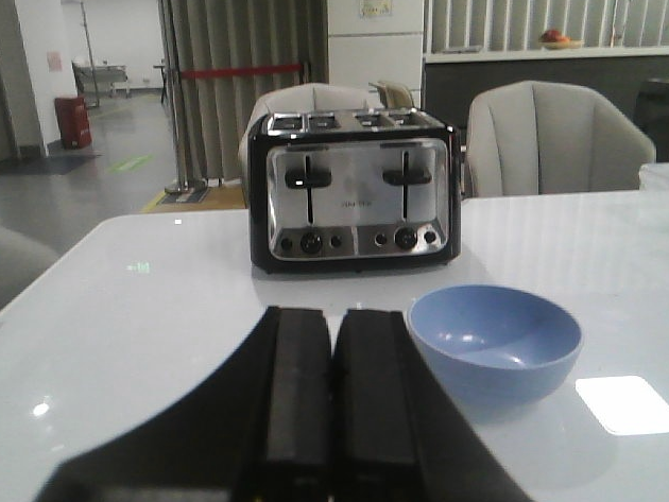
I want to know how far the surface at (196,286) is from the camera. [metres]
0.640 m

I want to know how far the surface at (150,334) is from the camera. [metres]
0.535 m

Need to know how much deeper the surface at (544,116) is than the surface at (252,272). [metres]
0.706 m

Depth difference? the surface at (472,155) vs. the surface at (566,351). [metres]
0.879 m

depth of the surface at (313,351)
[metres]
0.100 m

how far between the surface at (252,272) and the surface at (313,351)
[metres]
0.585 m

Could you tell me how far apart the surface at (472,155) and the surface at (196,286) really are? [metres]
0.868 m

